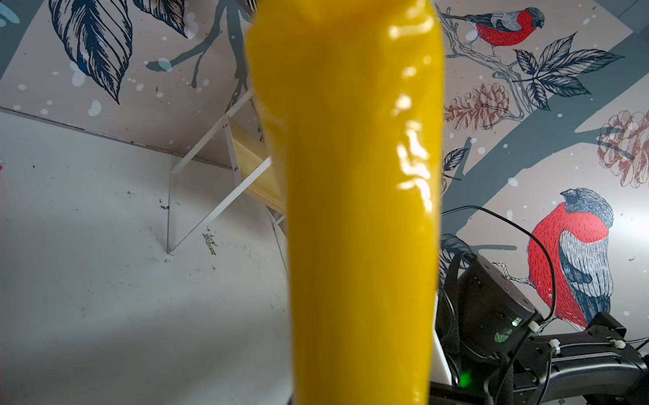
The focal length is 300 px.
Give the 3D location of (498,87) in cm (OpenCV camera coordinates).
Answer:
(44.1, -27.3, 70.8)

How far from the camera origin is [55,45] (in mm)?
451

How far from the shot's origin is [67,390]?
29.4 cm

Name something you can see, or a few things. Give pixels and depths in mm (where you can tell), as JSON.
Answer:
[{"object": "white table", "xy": [115, 307], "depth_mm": 374}, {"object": "yellow packet", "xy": [358, 216]}, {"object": "shelf", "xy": [252, 164]}]

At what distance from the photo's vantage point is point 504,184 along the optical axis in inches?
27.24

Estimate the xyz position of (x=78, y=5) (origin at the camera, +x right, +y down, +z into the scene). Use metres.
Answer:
(-0.329, -0.250, 0.432)

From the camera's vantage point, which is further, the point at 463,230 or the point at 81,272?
the point at 463,230

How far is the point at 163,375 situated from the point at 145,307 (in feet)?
0.276

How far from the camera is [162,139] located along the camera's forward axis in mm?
673

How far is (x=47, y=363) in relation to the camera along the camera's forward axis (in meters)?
0.296

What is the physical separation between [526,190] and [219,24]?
2.434 ft

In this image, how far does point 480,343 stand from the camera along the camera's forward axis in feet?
0.765

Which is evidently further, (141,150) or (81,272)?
(141,150)

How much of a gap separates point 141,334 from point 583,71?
0.963 metres

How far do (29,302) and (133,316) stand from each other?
0.310 feet

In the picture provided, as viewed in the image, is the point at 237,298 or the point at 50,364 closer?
the point at 50,364

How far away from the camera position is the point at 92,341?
33.3 centimetres

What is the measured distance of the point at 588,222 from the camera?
622mm
